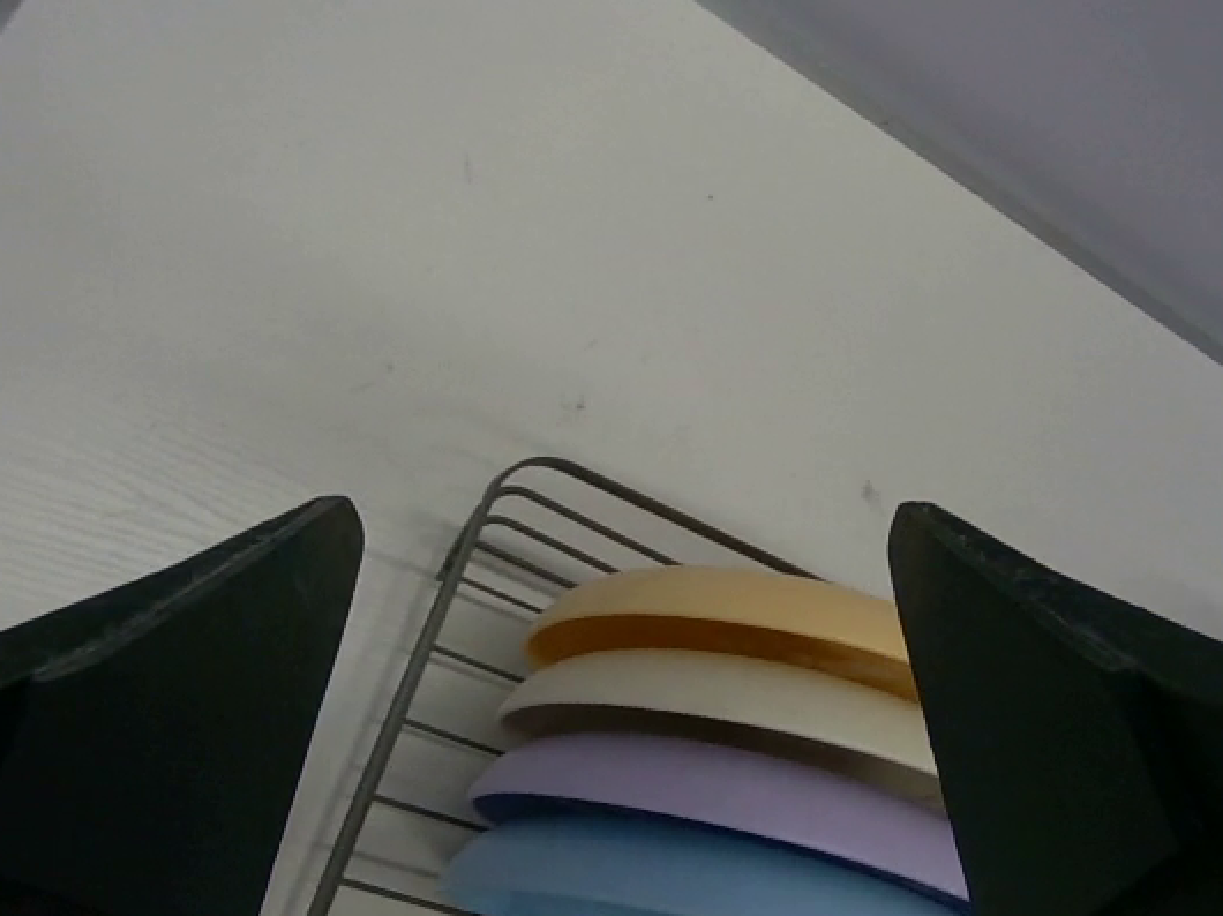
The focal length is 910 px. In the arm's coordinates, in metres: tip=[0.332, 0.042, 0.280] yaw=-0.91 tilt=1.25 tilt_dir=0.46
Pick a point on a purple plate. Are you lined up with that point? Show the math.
Purple plate: pixel (714, 790)
Where the gripper would land, going straight down: (322, 625)
Error right in the picture ≈ 0.076 m
Error up in the picture ≈ -0.053 m
Picture right, in the arm's axes = (cos(yaw), sin(yaw)) = (cos(-0.91), sin(-0.91)) = (0.614, -0.790)
Picture up, in the arm's axes = (-sin(yaw), cos(yaw)) = (0.790, 0.614)
Move = error right × picture right + error up × picture up = 0.076 × (0.614, -0.790) + (-0.053) × (0.790, 0.614) = (0.005, -0.093) m
New position = tip + move = (0.332, 0.042) + (0.005, -0.093) = (0.337, -0.051) m
Length of the move = √(0.005² + (-0.093)²) = 0.093 m
Lined up (within 0.02 m)? 0.093 ≥ 0.02, so no
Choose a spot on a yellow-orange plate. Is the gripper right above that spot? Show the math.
Yellow-orange plate: pixel (714, 617)
Where the gripper would land, going straight down: (322, 625)
Error right in the picture ≈ 0.081 m
Error up in the picture ≈ -0.006 m
Picture right, in the arm's axes = (cos(yaw), sin(yaw)) = (cos(-0.91), sin(-0.91)) = (0.614, -0.790)
Picture up, in the arm's axes = (-sin(yaw), cos(yaw)) = (0.790, 0.614)
Move = error right × picture right + error up × picture up = 0.081 × (0.614, -0.790) + (-0.006) × (0.790, 0.614) = (0.045, -0.068) m
New position = tip + move = (0.332, 0.042) + (0.045, -0.068) = (0.377, -0.026) m
Length of the move = √(0.045² + (-0.068)²) = 0.082 m
Lined up (within 0.02 m)? 0.082 ≥ 0.02, so no
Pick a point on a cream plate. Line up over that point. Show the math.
Cream plate: pixel (714, 697)
Where the gripper would land, going straight down: (322, 625)
Error right in the picture ≈ 0.078 m
Error up in the picture ≈ -0.029 m
Picture right, in the arm's axes = (cos(yaw), sin(yaw)) = (cos(-0.91), sin(-0.91)) = (0.614, -0.790)
Picture up, in the arm's axes = (-sin(yaw), cos(yaw)) = (0.790, 0.614)
Move = error right × picture right + error up × picture up = 0.078 × (0.614, -0.790) + (-0.029) × (0.790, 0.614) = (0.025, -0.079) m
New position = tip + move = (0.332, 0.042) + (0.025, -0.079) = (0.357, -0.037) m
Length of the move = √(0.025² + (-0.079)²) = 0.083 m
Lined up already (within 0.02 m)? 0.083 ≥ 0.02, so no
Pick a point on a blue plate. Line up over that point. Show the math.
Blue plate: pixel (691, 882)
Where the gripper would land, going straight down: (322, 625)
Error right in the picture ≈ 0.067 m
Error up in the picture ≈ -0.075 m
Picture right, in the arm's axes = (cos(yaw), sin(yaw)) = (cos(-0.91), sin(-0.91)) = (0.614, -0.790)
Picture up, in the arm's axes = (-sin(yaw), cos(yaw)) = (0.790, 0.614)
Move = error right × picture right + error up × picture up = 0.067 × (0.614, -0.790) + (-0.075) × (0.790, 0.614) = (-0.018, -0.099) m
New position = tip + move = (0.332, 0.042) + (-0.018, -0.099) = (0.314, -0.057) m
Length of the move = √((-0.018)² + (-0.099)²) = 0.101 m
Lined up already (within 0.02 m)? 0.101 ≥ 0.02, so no
